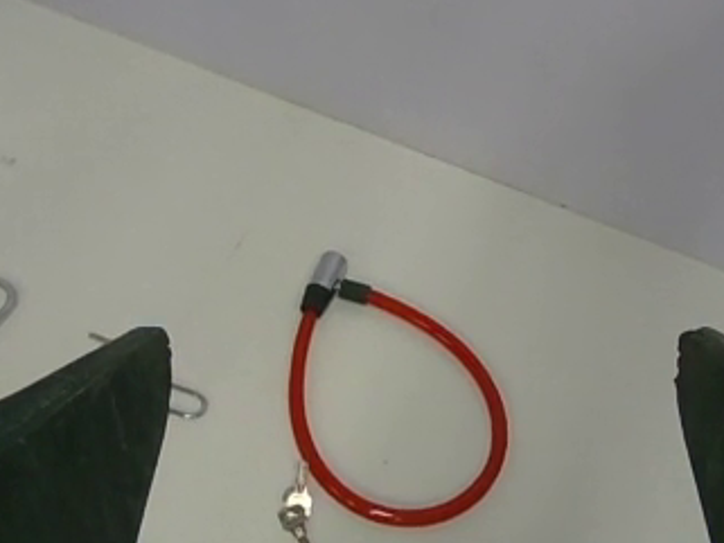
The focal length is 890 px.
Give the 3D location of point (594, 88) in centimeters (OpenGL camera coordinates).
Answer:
(20.2, 15.9, -74.9)

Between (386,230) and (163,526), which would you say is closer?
(163,526)

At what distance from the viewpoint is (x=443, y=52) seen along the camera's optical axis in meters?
0.79

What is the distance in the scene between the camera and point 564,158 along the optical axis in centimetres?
81.9

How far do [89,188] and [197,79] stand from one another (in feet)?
0.58

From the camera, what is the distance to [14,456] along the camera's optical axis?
9.7cm

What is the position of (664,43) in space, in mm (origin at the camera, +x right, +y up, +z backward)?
(244, 184, -690)

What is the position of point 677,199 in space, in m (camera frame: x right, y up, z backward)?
(0.294, 0.067, -0.800)

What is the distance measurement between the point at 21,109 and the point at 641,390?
0.64 meters

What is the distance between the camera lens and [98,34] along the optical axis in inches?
37.73

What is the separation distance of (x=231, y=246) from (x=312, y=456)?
218 mm

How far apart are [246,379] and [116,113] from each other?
13.08 inches

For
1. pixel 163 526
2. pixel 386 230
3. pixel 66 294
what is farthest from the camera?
pixel 386 230

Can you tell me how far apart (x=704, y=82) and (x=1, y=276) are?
60.7 cm

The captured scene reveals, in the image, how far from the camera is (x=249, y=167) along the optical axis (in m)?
0.86

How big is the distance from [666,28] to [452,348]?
0.32m

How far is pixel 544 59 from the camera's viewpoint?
2.460 feet

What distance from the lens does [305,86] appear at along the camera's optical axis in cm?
89.7

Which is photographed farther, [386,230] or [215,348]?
[386,230]

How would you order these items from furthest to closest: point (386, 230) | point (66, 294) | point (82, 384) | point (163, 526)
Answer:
point (386, 230) → point (66, 294) → point (163, 526) → point (82, 384)

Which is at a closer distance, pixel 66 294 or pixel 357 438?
pixel 357 438

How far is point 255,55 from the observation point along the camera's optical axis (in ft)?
2.93

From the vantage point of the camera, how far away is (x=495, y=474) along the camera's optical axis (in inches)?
26.89
